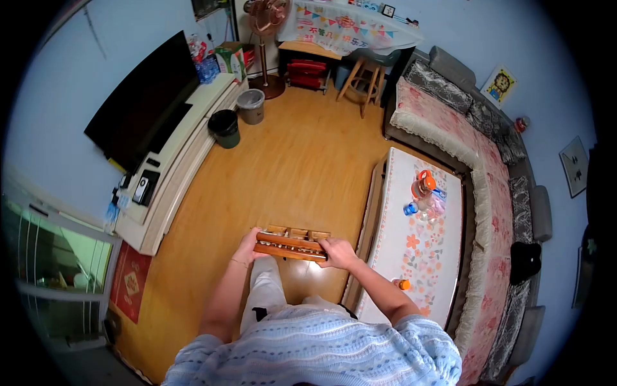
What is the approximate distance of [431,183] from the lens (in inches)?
39.66

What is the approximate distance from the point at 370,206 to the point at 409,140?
765 mm

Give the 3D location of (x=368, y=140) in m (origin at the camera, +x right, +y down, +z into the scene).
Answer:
(0.629, -0.506, 1.744)

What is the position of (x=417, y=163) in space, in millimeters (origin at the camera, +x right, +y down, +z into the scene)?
(816, -213, 1210)

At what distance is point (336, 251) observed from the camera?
0.557 m

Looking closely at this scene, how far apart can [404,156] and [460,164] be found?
101.6cm

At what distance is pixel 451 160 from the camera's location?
1.515 m

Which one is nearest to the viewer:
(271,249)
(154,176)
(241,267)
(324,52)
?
(241,267)

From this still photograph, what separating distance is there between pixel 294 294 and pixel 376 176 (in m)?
1.097

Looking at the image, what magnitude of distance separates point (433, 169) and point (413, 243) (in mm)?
607

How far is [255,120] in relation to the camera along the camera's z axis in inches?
63.85

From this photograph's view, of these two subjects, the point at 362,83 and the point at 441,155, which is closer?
the point at 441,155

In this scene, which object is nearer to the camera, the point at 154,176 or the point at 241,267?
the point at 241,267

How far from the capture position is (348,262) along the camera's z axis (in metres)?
0.538

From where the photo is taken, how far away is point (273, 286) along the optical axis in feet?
2.631

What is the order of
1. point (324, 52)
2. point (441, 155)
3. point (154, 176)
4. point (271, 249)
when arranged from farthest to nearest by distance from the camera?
1. point (441, 155)
2. point (324, 52)
3. point (154, 176)
4. point (271, 249)

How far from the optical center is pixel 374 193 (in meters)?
1.425

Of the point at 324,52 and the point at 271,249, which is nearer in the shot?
the point at 271,249

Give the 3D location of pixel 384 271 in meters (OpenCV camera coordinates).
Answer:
(0.452, 0.428, 0.950)

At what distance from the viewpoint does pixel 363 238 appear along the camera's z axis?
1.314 metres

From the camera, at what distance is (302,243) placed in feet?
1.998

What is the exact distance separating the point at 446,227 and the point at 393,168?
570 millimetres

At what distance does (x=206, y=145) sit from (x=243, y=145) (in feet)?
1.088
